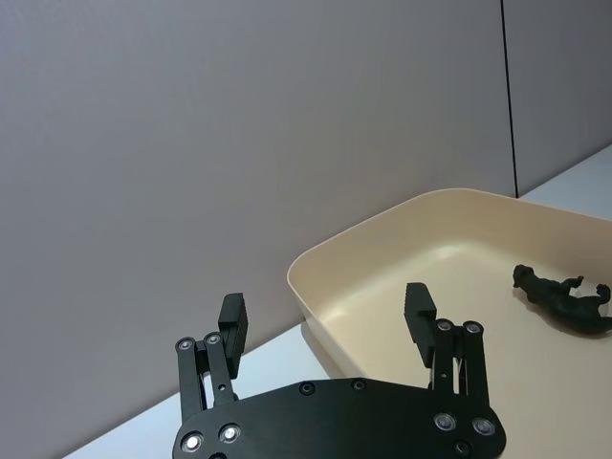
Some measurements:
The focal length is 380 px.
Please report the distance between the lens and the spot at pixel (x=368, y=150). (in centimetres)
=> Maybe 42.3 centimetres.
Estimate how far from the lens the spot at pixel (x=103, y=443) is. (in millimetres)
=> 331 millimetres or so.
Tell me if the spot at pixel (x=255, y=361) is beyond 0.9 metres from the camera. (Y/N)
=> N.
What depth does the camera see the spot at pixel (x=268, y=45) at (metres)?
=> Somewhere near 0.335 metres.
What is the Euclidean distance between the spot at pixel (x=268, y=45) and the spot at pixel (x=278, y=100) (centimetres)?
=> Somewhere around 4.8 centimetres.
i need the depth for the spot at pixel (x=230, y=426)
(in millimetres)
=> About 112 millimetres.
